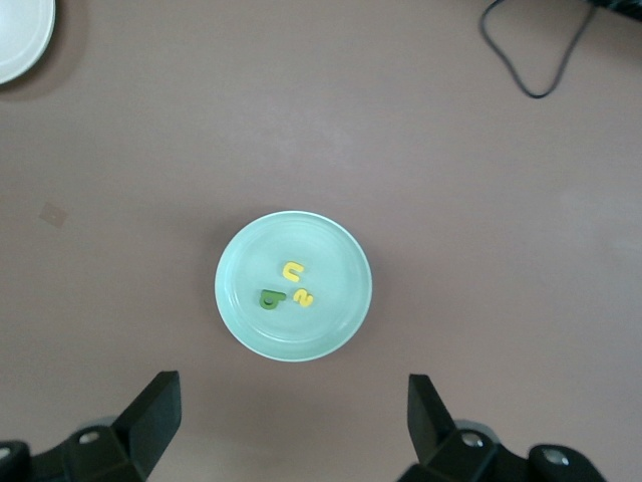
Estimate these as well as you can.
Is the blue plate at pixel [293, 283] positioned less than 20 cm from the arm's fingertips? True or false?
false
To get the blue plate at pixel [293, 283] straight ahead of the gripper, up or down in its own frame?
down
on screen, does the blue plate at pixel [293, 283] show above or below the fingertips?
above
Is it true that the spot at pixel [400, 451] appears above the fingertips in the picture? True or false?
false
